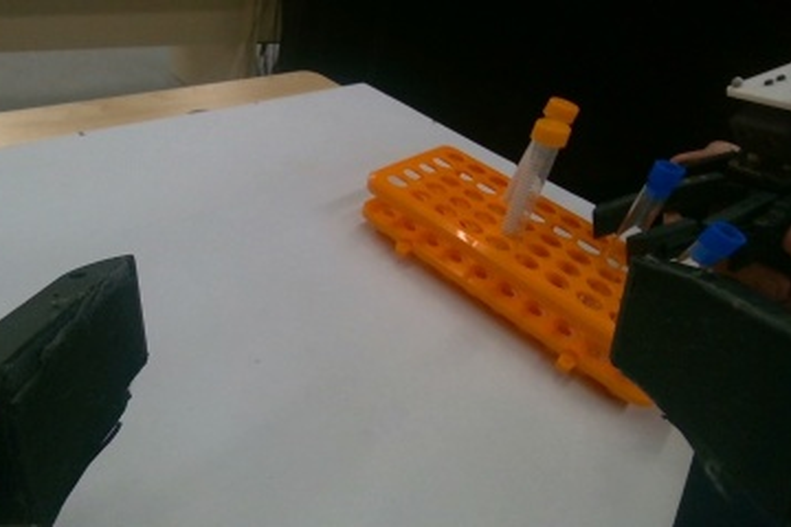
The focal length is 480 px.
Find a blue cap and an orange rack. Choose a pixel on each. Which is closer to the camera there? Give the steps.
Blue cap: pixel (719, 240), depth ≈ 23.4 cm
Orange rack: pixel (546, 275), depth ≈ 31.6 cm
Compare the depths: 23.4 < 31.6
Closer: blue cap
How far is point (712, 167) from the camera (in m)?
0.334
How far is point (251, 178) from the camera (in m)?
0.420
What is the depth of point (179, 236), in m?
0.343
